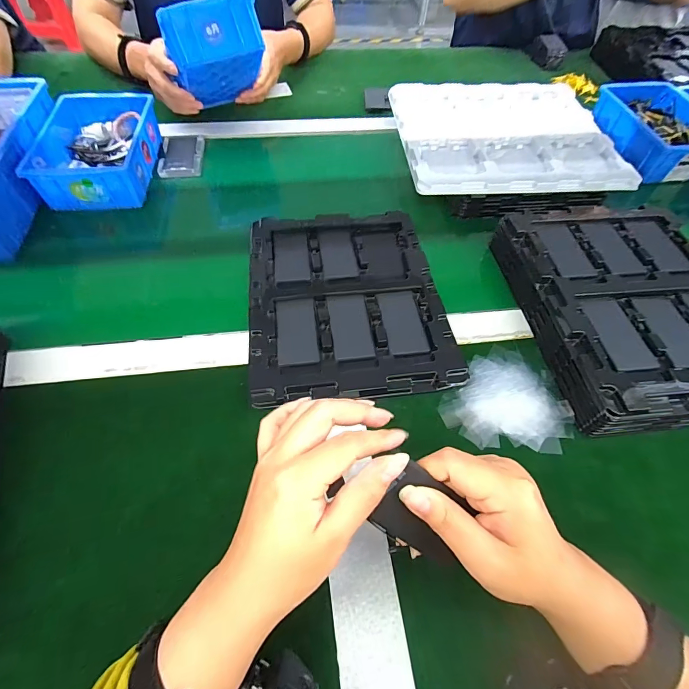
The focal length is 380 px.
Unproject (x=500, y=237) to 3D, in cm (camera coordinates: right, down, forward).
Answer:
(19.7, -13.5, 47.8)

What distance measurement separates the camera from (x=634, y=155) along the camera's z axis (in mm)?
599

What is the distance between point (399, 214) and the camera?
0.519m

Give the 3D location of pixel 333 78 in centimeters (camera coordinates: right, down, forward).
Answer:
(-2.2, -51.7, 73.7)

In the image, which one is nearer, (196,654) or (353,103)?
(196,654)

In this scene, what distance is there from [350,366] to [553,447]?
207 millimetres

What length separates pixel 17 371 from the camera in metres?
0.385

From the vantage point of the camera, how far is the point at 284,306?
1.418 feet

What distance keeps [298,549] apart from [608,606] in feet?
0.603

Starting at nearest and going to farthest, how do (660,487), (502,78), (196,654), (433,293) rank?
(196,654) → (660,487) → (433,293) → (502,78)

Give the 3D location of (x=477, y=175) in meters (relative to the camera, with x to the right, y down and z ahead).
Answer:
(0.185, -0.234, 0.527)

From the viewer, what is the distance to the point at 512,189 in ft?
1.699

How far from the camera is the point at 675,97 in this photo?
639 millimetres

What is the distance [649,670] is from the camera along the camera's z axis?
0.700 ft

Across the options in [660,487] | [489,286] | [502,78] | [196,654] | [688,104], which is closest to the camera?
[196,654]

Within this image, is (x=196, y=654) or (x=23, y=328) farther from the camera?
(x=23, y=328)

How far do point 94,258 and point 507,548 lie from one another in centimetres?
71.6

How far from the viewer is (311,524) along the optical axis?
0.641 feet

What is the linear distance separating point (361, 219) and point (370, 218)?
0.038ft

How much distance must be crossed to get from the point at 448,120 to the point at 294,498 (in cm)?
64.3

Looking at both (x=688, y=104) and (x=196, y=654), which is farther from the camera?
(x=688, y=104)

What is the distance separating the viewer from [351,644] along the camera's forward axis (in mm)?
274

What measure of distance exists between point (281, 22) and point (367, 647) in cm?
110.1
